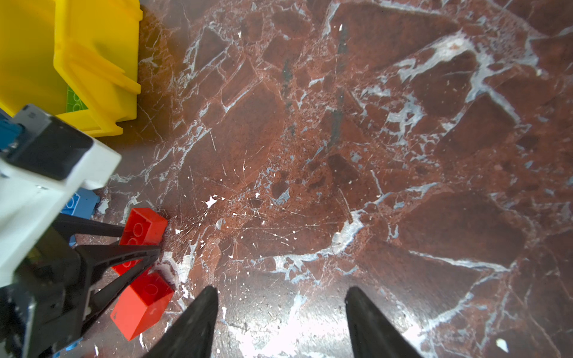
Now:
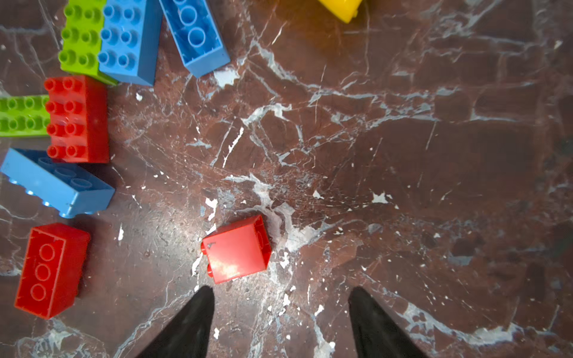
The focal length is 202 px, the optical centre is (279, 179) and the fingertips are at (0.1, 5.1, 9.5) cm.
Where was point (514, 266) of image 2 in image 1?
[319, 170]
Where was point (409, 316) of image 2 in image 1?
[281, 267]
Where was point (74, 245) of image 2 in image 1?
out of view
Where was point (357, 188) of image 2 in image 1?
[195, 207]
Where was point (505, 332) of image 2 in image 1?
[353, 223]
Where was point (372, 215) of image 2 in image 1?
[213, 216]
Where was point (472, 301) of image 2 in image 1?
[312, 219]
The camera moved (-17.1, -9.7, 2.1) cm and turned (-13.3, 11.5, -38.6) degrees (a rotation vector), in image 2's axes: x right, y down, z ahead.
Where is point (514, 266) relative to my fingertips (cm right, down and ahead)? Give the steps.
Same point in image 1: (319, 170)
Lens distortion: small
With the camera's turn undone = (319, 170) rotated by (13.3, -11.5, 38.6) degrees = (293, 140)
Disparity in x = 293 - 514 = -221 px
Pixels from centre = 293 - 279 = 14 px
Depth = (focal length × move right - pixels from centre × move ahead) / disparity = (202 × (-17.1) - 14 × 2.1) / (-221) = (-3454.2 - 29.4) / (-221) = -3483.6 / (-221) = 15.8 cm
Right of the camera ≈ 18.5 cm
Down from the camera ≈ 6.3 cm
From the fingertips = (right, down, depth) - fingertips = (18.5, 6.3, 15.8) - (0.1, 5.1, 9.5) = (18.4, 1.2, 6.3) cm
Between the fingers? no
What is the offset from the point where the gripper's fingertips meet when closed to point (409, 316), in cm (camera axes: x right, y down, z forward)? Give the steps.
Same point in image 1: (281, 267)
Lens distortion: small
With the camera's turn undone = (281, 267) rotated by (13.3, -11.5, 38.6) degrees = (204, 191)
Disparity in x = 204 - 409 = -205 px
Pixels from centre = 204 - 279 = -75 px
Depth = (focal length × move right - pixels from centre × move ahead) / disparity = (202 × (-17.1) - (-75) × 2.1) / (-205) = (-3454.2 - (-157.5)) / (-205) = -3296.7 / (-205) = 16.1 cm
Right of the camera ≈ 10.5 cm
Down from the camera ≈ 10.3 cm
From the fingertips = (right, down, depth) - fingertips = (10.5, 10.3, 16.1) - (0.1, 5.1, 9.5) = (10.4, 5.2, 6.6) cm
Between the fingers? no
